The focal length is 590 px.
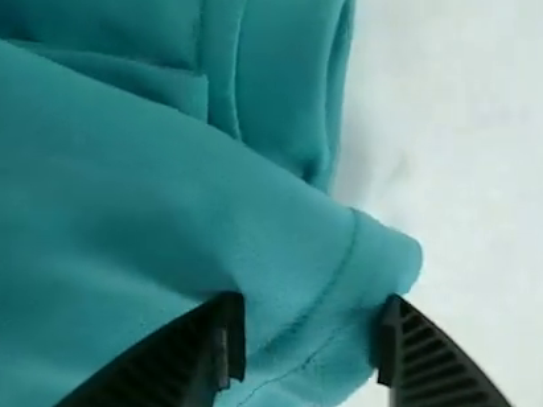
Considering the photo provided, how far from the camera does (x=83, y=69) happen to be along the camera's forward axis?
12.4 centimetres

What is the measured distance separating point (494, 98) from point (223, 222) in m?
0.070

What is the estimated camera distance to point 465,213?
153 millimetres

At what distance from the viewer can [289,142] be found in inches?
4.95

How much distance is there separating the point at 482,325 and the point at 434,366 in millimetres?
70

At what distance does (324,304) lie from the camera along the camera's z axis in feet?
0.432

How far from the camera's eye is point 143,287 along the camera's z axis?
137 millimetres

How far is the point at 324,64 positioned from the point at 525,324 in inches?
3.89

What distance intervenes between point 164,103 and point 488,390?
8.1 centimetres

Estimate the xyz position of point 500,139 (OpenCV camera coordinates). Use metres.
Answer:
(0.055, -0.015, 0.144)

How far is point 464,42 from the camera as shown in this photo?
0.135 metres

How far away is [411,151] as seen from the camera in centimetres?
14.7

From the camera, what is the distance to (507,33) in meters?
0.134

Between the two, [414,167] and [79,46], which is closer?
[79,46]

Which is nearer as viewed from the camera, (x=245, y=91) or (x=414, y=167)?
(x=245, y=91)

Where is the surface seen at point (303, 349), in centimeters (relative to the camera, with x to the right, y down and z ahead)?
(0.7, 3.4, 13.8)
